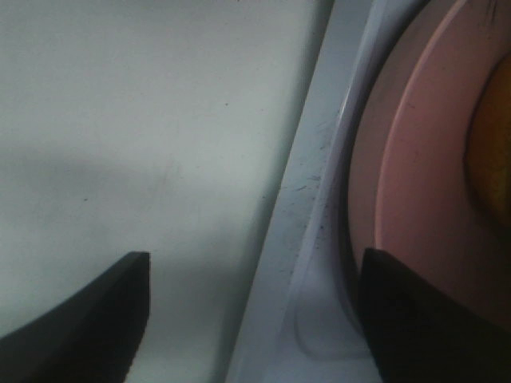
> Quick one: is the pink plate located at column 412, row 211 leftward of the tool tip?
no
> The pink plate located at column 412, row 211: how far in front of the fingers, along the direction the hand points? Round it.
9 centimeters ahead.
